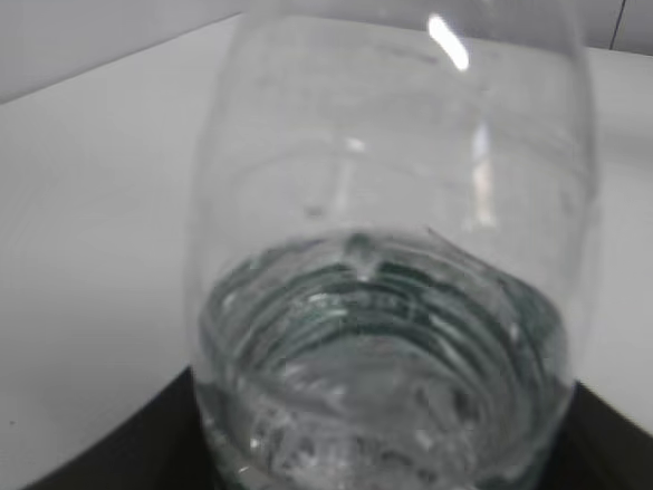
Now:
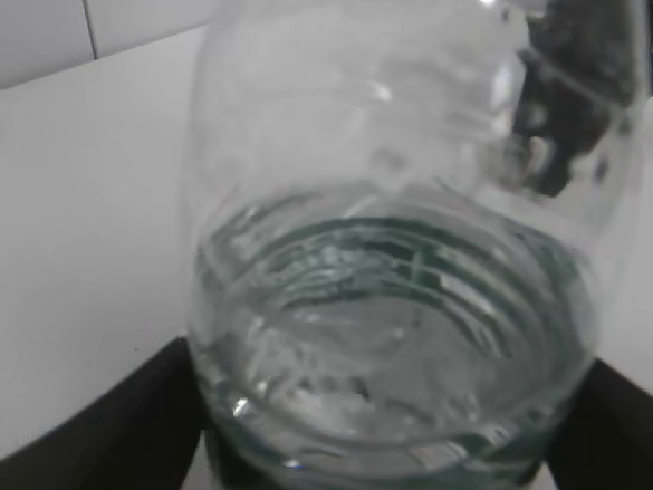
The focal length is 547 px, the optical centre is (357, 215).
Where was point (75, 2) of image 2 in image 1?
out of view
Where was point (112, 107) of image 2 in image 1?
[6, 158]
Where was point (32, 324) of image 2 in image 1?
out of view
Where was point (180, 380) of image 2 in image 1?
on the gripper
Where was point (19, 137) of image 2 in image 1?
out of view
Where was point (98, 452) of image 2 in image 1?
on the gripper
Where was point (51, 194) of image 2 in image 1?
out of view
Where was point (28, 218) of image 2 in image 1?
out of view
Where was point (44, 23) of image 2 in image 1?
out of view
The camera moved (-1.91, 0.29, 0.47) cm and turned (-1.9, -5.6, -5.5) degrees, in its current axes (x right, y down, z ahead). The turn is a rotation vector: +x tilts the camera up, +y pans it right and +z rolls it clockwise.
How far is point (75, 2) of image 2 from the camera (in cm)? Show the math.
In image 1: out of view, so can't triangulate
Estimated depth ~ 36.3 cm
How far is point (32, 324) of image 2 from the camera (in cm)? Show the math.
In image 1: out of view, so can't triangulate
Estimated depth ~ 19.2 cm
